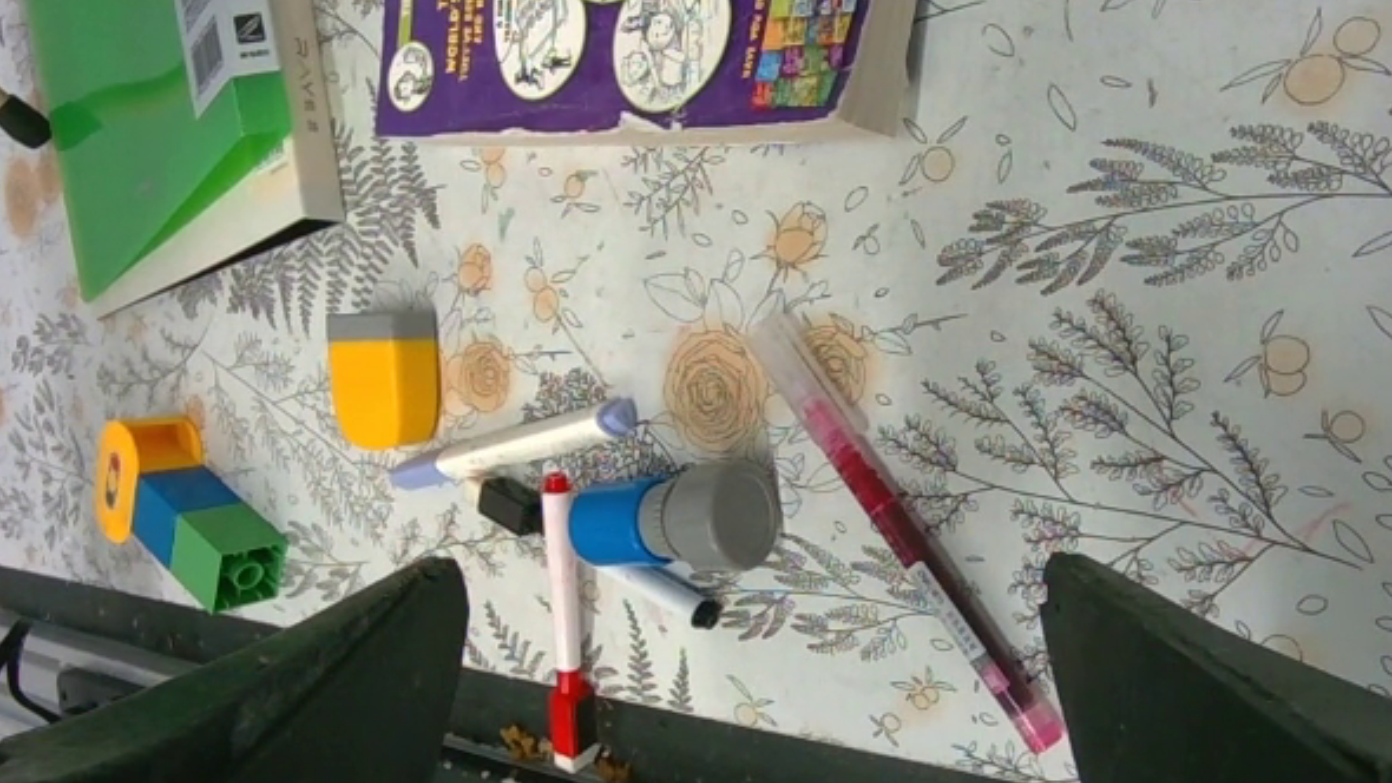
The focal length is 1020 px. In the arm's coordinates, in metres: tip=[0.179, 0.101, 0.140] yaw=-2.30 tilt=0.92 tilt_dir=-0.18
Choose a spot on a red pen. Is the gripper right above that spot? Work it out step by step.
Red pen: at (779, 345)
Going straight down, the gripper lands at: (1063, 464)
Offset right in the image ≈ -0.081 m
Offset up in the image ≈ 0.031 m
Image right, in the arm's axes = (cos(yaw), sin(yaw)) = (cos(-2.30), sin(-2.30)) = (-0.666, -0.746)
Image up, in the arm's axes = (-sin(yaw), cos(yaw)) = (0.746, -0.666)
Move = offset right * image right + offset up * image up = -0.081 * (-0.666, -0.746) + 0.031 * (0.746, -0.666) = (0.077, 0.040) m
New position = tip + move = (0.179, 0.101) + (0.077, 0.040) = (0.256, 0.141) m
Distance to move = sqrt(0.077^2 + 0.040^2) = 0.087 m
Lined up (within 0.02 m)? 0.087 >= 0.02, so no
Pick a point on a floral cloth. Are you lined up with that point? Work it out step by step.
Floral cloth: at (1265, 286)
Going straight down, the gripper lands at: (1063, 464)
Offset right in the image ≈ 0.045 m
Offset up in the image ≈ 0.044 m
Image right, in the arm's axes = (cos(yaw), sin(yaw)) = (cos(-2.30), sin(-2.30)) = (-0.666, -0.746)
Image up, in the arm's axes = (-sin(yaw), cos(yaw)) = (0.746, -0.666)
Move = offset right * image right + offset up * image up = 0.045 * (-0.666, -0.746) + 0.044 * (0.746, -0.666) = (0.003, -0.063) m
New position = tip + move = (0.179, 0.101) + (0.003, -0.063) = (0.182, 0.038) m
Distance to move = sqrt(0.003^2 + (-0.063)^2) = 0.063 m
Lined up (within 0.02 m)? 0.063 >= 0.02, so no
